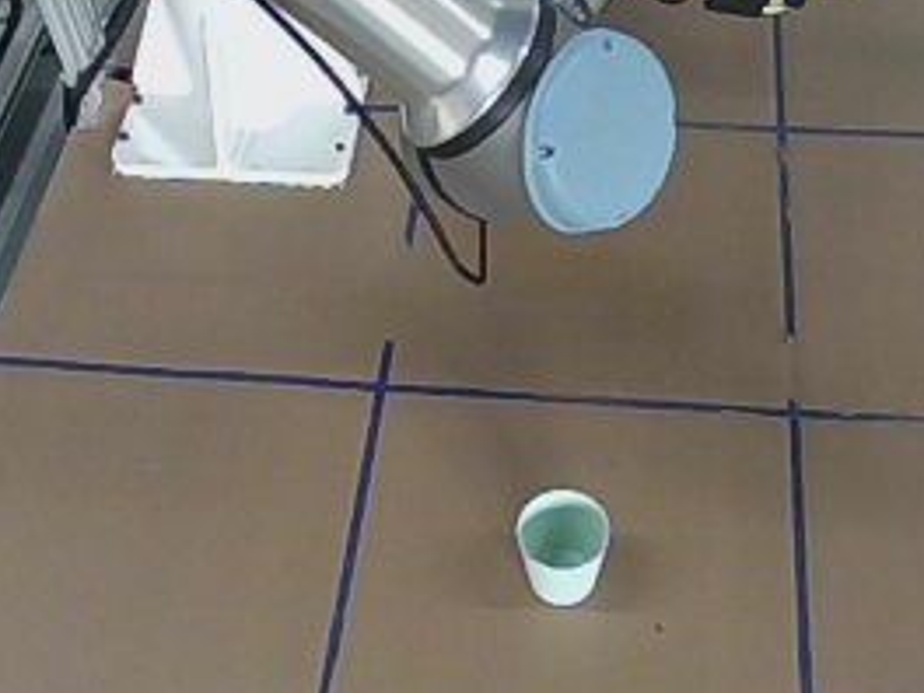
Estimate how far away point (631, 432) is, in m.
1.226
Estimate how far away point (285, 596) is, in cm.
112.5
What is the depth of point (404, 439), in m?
1.221
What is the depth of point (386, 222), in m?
1.380
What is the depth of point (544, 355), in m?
1.277
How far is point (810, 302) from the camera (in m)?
1.317
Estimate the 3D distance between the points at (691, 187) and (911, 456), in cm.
39.7
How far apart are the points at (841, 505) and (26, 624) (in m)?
0.727
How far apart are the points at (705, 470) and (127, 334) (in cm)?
59.1
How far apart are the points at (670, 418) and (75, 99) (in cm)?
77.9
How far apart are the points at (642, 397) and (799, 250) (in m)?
0.259
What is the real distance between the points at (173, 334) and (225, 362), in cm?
7.2
